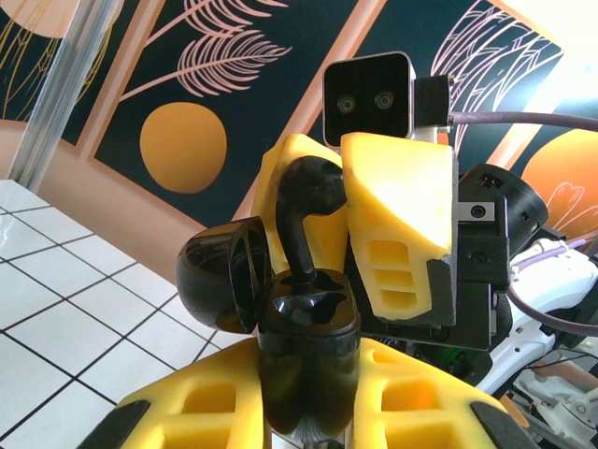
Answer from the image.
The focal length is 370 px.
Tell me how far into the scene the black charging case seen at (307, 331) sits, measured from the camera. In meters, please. 0.065 m.
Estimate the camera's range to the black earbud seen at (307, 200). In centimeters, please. 8.4 cm.
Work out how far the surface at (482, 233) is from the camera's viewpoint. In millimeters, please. 156 mm.
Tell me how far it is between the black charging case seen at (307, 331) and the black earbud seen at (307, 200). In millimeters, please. 31 mm.
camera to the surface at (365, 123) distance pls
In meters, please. 0.178 m.
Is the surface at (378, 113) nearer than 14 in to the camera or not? Yes.
